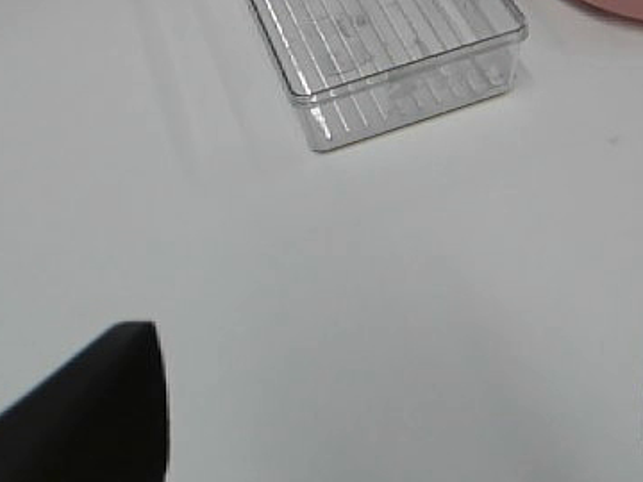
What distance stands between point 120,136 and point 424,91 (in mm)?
172

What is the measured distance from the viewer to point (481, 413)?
38.0cm

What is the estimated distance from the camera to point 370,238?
439mm

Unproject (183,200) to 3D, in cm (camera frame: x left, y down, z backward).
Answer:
(7.2, -2.1, -46.8)

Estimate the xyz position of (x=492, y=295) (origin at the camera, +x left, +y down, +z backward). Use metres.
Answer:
(-0.080, 0.026, -0.412)

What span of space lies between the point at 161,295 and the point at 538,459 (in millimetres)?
189

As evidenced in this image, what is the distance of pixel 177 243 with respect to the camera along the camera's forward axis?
452 millimetres

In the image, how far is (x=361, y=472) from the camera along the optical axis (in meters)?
0.37

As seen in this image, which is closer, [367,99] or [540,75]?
[367,99]

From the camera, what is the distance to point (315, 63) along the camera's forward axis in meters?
0.52

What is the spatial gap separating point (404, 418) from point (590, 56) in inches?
9.64

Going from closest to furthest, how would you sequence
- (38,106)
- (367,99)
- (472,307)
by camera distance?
(472,307) → (367,99) → (38,106)

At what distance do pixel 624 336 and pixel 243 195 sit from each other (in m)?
0.20

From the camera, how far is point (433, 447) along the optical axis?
374 millimetres

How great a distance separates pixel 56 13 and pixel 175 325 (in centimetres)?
25.6

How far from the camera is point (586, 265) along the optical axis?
414 millimetres

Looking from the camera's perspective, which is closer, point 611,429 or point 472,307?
point 611,429

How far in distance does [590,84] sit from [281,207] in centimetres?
18.8

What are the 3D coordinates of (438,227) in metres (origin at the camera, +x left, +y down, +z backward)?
(-0.058, -0.006, -0.438)

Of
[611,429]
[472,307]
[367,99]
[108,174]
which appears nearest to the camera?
[611,429]

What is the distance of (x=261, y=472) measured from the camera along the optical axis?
379 mm

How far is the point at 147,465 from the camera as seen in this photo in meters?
0.12

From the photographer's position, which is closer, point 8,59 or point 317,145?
point 317,145
